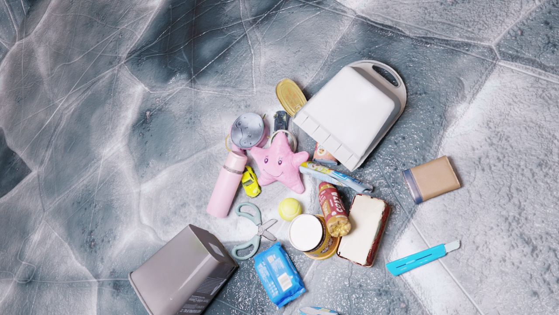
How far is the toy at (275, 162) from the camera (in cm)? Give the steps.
Endpoints: (250, 149), (304, 191)
Actual size: about 19.5 cm
Size in pixels = sqrt((304 - 250)^2 + (191 - 149)^2) = 68 px
Focal length: about 400 px
Depth = focal length * actual size / size in pixels = 400 * 19.5 / 68 = 114.7 cm
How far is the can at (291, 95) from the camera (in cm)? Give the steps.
Endpoints: (279, 81), (299, 109)
Actual size: about 10.4 cm
Size in pixels = sqrt((299 - 279)^2 + (109 - 81)^2) = 34 px
Depth = focal length * actual size / size in pixels = 400 * 10.4 / 34 = 122.4 cm
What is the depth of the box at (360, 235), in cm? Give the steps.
Endpoints: (374, 197), (353, 262)
Actual size: about 16.9 cm
Size in pixels = sqrt((374 - 353)^2 + (262 - 197)^2) = 68 px
Depth = focal length * actual size / size in pixels = 400 * 16.9 / 68 = 99.4 cm
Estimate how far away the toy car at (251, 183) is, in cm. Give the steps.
Endpoints: (245, 166), (256, 196)
Actual size: about 9.7 cm
Size in pixels = sqrt((256 - 245)^2 + (196 - 166)^2) = 32 px
Depth = focal length * actual size / size in pixels = 400 * 9.7 / 32 = 121.2 cm
